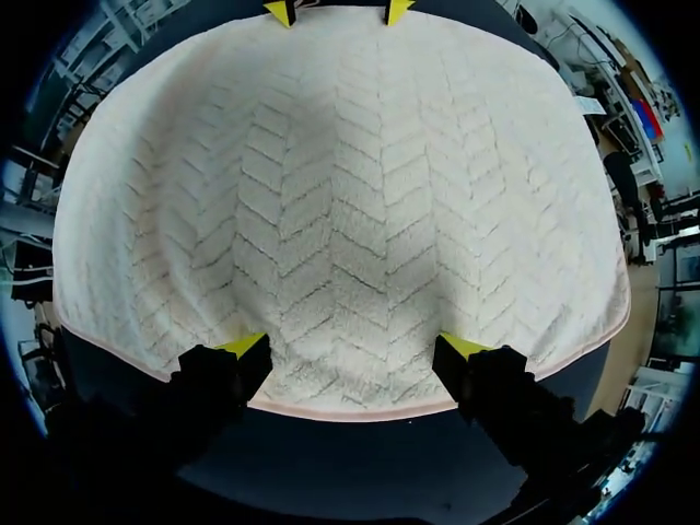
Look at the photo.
Camera distance of the surface at (x=470, y=386)?
Options: 6.7 cm | 10.9 cm

6.7 cm

Please identify which of the surface at (x=446, y=365) and the surface at (x=470, y=171) is nearest the camera.
Options: the surface at (x=470, y=171) | the surface at (x=446, y=365)

the surface at (x=446, y=365)

What distance separates the surface at (x=269, y=188) from the camera?
Options: 18.2 cm | 10.7 cm

10.7 cm

how about the surface at (x=418, y=404), is it farther than 4 cm from the camera
Options: No | Yes

Yes

distance from camera to the surface at (x=249, y=86)?
Options: 11.1 cm | 15.8 cm

11.1 cm

